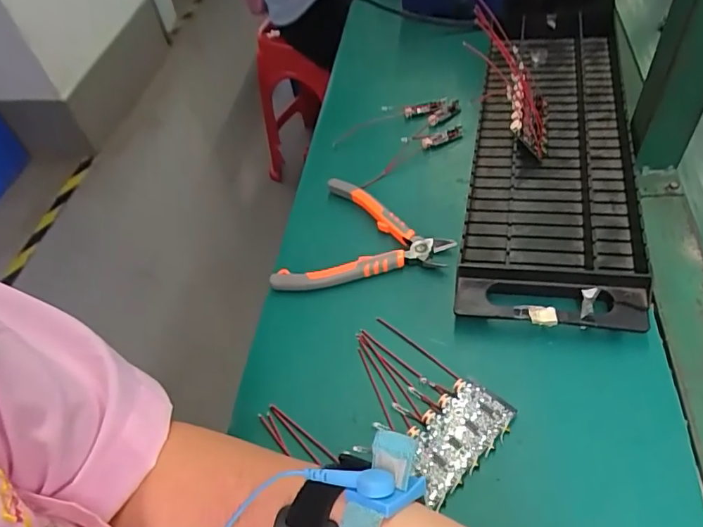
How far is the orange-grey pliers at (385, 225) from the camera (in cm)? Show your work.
Opposite edges: (270, 283), (456, 243)
True size across the line of sight ≈ 16.7 cm
Size in the image = √((456 - 270)² + (283 - 243)²) = 190 px
Focal length ≈ 510 px
Distance from the camera = focal length · true size / size in the image = 510 · 16.7 / 190 = 44.8 cm
